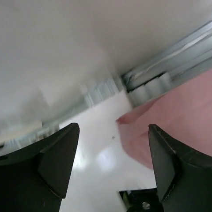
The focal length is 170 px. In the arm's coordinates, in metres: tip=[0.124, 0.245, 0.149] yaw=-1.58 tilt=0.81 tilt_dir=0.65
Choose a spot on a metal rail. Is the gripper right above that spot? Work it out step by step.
Metal rail: at (188, 57)
Spot straight below the gripper: (168, 95)
Error right in the picture ~ 0.020 m
Error up in the picture ~ 0.058 m
Picture right, in the arm's axes = (cos(yaw), sin(yaw)) = (cos(-1.58), sin(-1.58)) = (-0.009, -1.000)
Picture up, in the arm's axes = (-sin(yaw), cos(yaw)) = (1.000, -0.009)
Move = error right * picture right + error up * picture up = 0.020 * (-0.009, -1.000) + 0.058 * (1.000, -0.009) = (0.058, -0.021) m
Target = tip + move = (0.124, 0.245) + (0.058, -0.021) = (0.182, 0.224) m
Distance to move = sqrt(0.058**2 + (-0.021)**2) = 0.062 m
Lined up (within 0.02 m)? 0.062 >= 0.02, so no
